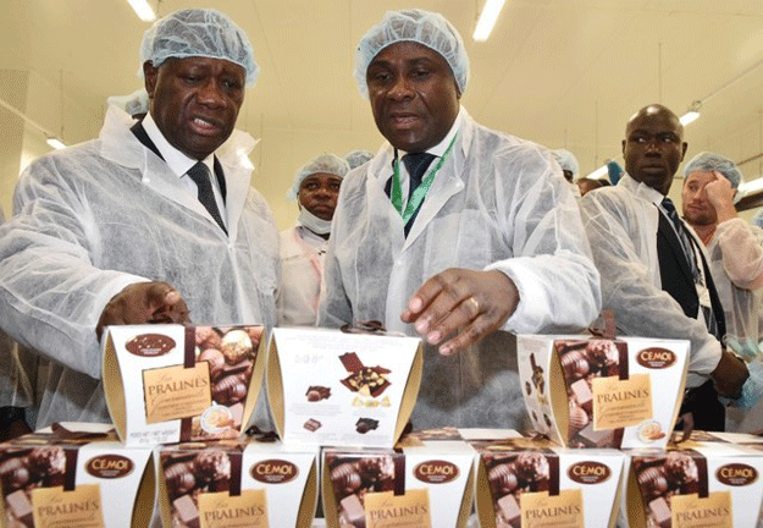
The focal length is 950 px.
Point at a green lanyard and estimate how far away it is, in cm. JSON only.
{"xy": [419, 190], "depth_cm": 171.6}
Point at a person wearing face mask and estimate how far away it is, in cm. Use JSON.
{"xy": [308, 238], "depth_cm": 315.9}
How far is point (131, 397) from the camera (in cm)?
124.4
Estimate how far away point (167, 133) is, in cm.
175.9
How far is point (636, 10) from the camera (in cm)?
437.7
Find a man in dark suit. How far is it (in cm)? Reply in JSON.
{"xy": [661, 262], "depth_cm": 220.6}
